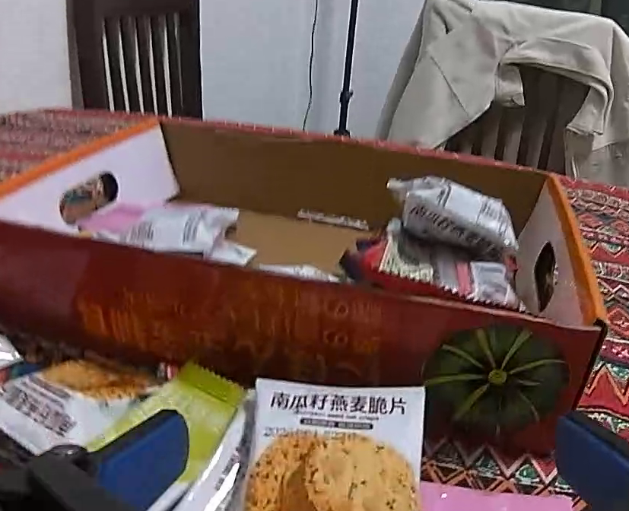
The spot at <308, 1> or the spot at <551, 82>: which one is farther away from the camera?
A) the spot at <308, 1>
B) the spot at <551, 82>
A)
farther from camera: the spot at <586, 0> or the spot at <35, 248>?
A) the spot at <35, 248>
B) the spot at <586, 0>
B)
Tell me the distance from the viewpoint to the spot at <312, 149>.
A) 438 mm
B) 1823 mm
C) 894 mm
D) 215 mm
A)
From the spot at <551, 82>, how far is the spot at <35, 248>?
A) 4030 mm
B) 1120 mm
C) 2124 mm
B)
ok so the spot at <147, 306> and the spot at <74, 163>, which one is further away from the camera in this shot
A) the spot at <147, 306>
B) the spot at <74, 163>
B)
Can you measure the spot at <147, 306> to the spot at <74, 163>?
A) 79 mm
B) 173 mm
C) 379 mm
B)
